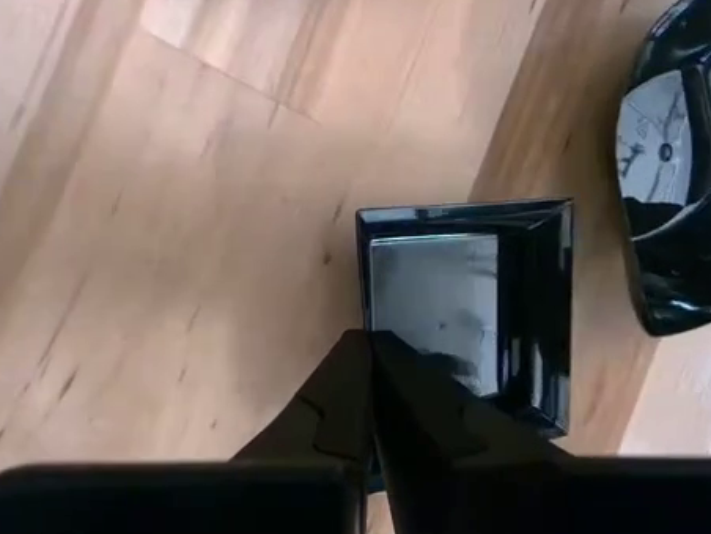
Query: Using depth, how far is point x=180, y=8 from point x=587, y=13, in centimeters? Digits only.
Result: 10.9
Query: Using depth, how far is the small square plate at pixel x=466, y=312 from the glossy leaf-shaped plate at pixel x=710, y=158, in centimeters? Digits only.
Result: 7.4
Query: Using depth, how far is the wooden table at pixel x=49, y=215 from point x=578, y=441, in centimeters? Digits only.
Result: 15.7
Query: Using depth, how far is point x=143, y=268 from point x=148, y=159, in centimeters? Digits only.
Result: 2.2
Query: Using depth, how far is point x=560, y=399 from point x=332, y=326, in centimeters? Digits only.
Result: 5.9
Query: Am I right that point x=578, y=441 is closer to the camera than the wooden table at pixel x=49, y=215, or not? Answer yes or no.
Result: no
